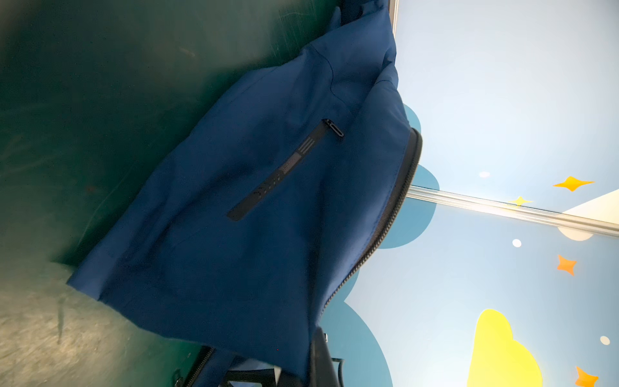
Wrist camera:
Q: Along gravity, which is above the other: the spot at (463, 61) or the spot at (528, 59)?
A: spot at (528, 59)
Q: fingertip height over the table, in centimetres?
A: 13.4
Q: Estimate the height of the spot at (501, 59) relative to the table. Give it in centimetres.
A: 27.2
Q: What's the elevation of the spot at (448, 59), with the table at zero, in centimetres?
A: 19.0
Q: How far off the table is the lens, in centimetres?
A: 15.7
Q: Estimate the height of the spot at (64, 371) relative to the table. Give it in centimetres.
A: 0.0
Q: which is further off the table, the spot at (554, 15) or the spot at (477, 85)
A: spot at (554, 15)
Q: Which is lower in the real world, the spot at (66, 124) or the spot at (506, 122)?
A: spot at (66, 124)
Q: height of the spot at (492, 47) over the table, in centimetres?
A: 24.9
